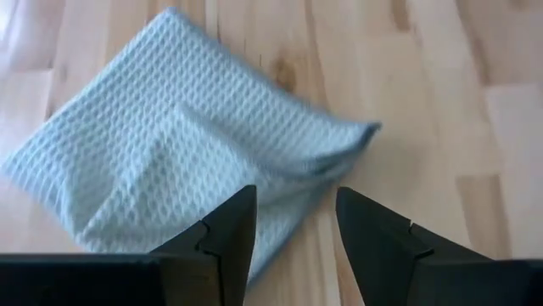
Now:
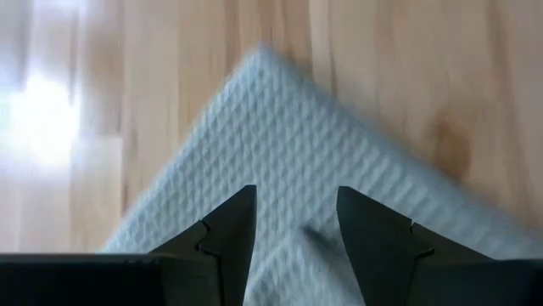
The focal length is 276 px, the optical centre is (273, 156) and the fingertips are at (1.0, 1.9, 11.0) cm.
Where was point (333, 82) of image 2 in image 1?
[218, 30]
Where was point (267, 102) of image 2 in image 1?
[171, 39]
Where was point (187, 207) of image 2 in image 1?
[104, 112]
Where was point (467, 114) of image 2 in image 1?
[295, 54]
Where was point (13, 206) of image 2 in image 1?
out of view
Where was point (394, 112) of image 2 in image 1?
[253, 51]
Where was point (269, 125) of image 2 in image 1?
[172, 54]
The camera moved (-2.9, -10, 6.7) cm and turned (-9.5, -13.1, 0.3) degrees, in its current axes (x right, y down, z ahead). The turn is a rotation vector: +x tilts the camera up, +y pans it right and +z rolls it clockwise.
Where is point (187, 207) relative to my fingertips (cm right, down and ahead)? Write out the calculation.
In image 1: (104, 112)
Lens distortion: small
With the camera's turn undone = (104, 112) rotated by (9.5, 13.1, -0.3) degrees = (177, 71)
Parallax in y = 71 - 207 = -136 px
Pixels from centre = 71 - 156 = -85 px
Depth = (focal length · move down - pixels from centre · move ahead) / parallax = (276 · (-10) - (-85) · 6.7) / (-136) = (-2760 - (-569.5)) / (-136) = -2190.5 / (-136) = 16.1 cm
Right of the camera = (x - centre x) · depth / focal length = (187 - 273) · 16.1 / 276 = -5.0 cm
Down from the camera = (y - centre y) · depth / focal length = (207 - 156) · 16.1 / 276 = 3.0 cm
From the fingertips = (right, down, depth) - fingertips = (-5.0, 3.0, 16.1) - (1.0, 1.9, 11.0) = (-6.0, 1.1, 5.1) cm
Would closing now pinch that exact spot? no
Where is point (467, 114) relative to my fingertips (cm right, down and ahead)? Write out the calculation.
In image 1: (295, 54)
Lens distortion: small
With the camera's turn undone = (295, 54) rotated by (9.5, 13.1, -0.3) degrees = (365, -9)
Parallax in y = -9 - 114 = -123 px
Pixels from centre = -9 - 156 = -165 px
Depth = (focal length · move down - pixels from centre · move ahead) / parallax = (276 · (-10) - (-165) · 6.7) / (-123) = (-2760 - (-1105.5)) / (-123) = -1654.5 / (-123) = 13.5 cm
Right of the camera ≈ 9.7 cm
Down from the camera ≈ -2.1 cm
From the fingertips = (right, down, depth) - fingertips = (9.7, -2.1, 13.5) - (1.0, 1.9, 11.0) = (8.7, -4.0, 2.5) cm
Would closing now pinch that exact spot? no
